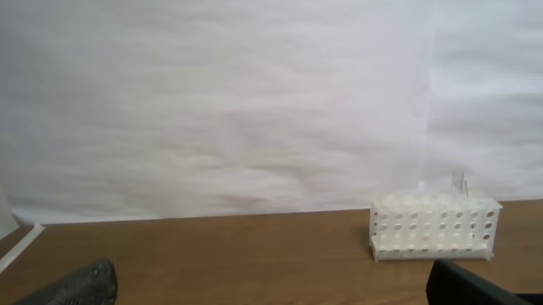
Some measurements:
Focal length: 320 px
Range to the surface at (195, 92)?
about 625 millimeters
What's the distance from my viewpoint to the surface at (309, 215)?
about 666 millimeters
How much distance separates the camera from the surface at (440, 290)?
about 87 millimeters
